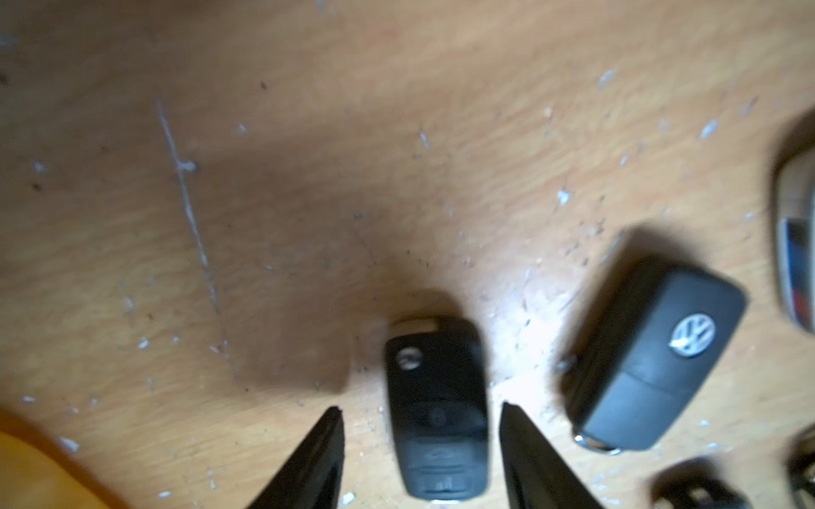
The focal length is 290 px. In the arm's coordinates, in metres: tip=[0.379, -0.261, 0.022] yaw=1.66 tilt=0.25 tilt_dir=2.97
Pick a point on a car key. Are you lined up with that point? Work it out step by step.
Car key: pixel (437, 397)
Where the gripper would land: (418, 418)
Error right in the image: about 0.005 m
Error up in the image: about 0.015 m
Image right, in the arm's axes = (cos(yaw), sin(yaw)) = (cos(1.66), sin(1.66)) = (-0.089, 0.996)
Image up, in the arm's axes = (-sin(yaw), cos(yaw)) = (-0.996, -0.089)
Move = error right * image right + error up * image up = 0.005 * (-0.089, 0.996) + 0.015 * (-0.996, -0.089) = (-0.015, 0.004) m
New position = tip + move = (0.379, -0.261) + (-0.015, 0.004) = (0.364, -0.257) m
Length of the move = sqrt((-0.015)^2 + 0.004^2) = 0.016 m
Lined up (within 0.02 m)? 0.016 < 0.02, so yes
